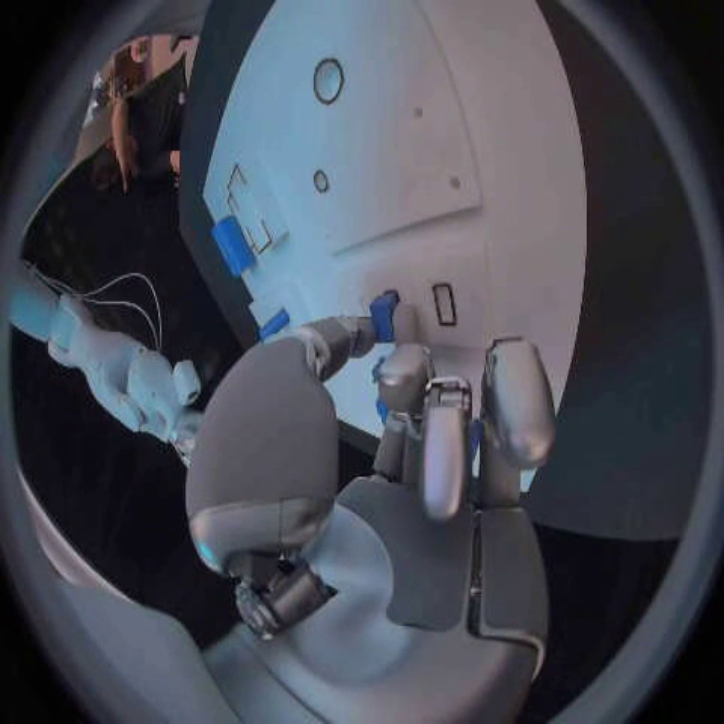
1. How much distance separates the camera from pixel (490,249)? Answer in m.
0.087 meters
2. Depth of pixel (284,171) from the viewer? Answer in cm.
12.7 centimeters
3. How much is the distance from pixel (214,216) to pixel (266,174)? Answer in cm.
17.3 centimeters
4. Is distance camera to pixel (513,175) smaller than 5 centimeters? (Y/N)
N
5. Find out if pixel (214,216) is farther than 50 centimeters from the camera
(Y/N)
N
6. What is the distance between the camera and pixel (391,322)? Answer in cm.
12.8 centimeters
